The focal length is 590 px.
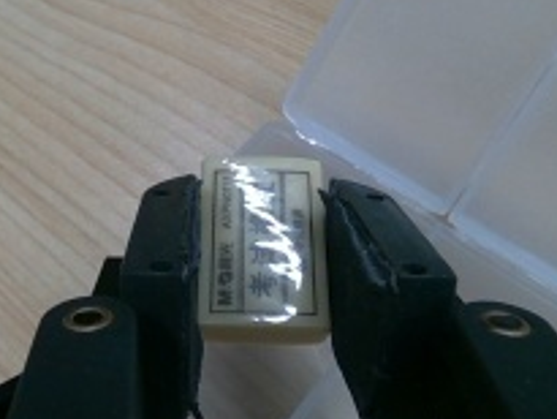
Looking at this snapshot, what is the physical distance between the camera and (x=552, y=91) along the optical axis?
12.0cm

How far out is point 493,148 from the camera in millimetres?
125

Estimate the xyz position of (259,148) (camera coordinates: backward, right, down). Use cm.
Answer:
(-15.5, -0.5, -1.6)

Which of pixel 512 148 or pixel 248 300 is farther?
pixel 512 148

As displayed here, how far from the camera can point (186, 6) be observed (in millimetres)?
181

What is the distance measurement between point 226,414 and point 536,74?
0.298 ft

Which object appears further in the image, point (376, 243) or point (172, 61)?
point (172, 61)

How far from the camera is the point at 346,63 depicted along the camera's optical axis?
0.13 meters

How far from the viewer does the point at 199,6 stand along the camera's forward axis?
181 millimetres

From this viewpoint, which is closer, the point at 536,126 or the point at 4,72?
the point at 536,126

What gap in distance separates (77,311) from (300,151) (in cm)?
9.4

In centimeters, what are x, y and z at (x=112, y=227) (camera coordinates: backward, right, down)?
(-13.9, -4.0, 0.4)

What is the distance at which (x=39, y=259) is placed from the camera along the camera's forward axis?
133 millimetres

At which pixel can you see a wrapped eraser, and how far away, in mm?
(262, 243), 97 mm

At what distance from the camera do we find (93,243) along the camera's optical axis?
137 mm

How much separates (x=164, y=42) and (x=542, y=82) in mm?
102

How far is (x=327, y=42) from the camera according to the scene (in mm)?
133
